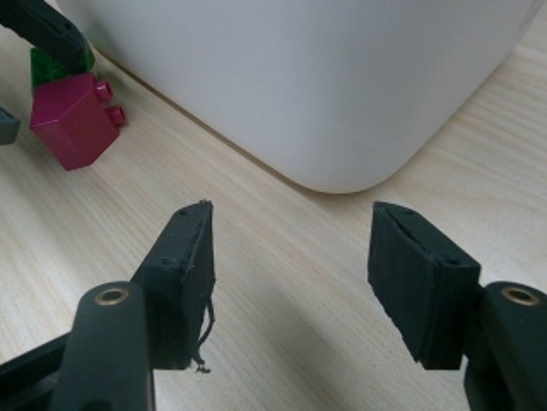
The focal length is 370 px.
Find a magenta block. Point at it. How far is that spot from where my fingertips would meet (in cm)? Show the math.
Where the fingertips would meet: at (290, 226), depth ≈ 11.2 cm
Magenta block: at (76, 122), depth ≈ 17.5 cm
Ahead = object depth - fingertip depth = 17.5 - 11.2 = 6.3 cm
Right of the fingertips ≈ -9.6 cm
Down from the fingertips ≈ -4.6 cm
Distance = √(ahead² + right² + down²) = √(6.3² + (-9.6)² + (-4.6)²) = 12.4 cm
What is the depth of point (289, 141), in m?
0.132
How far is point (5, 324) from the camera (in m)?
0.149
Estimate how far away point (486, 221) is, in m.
0.150
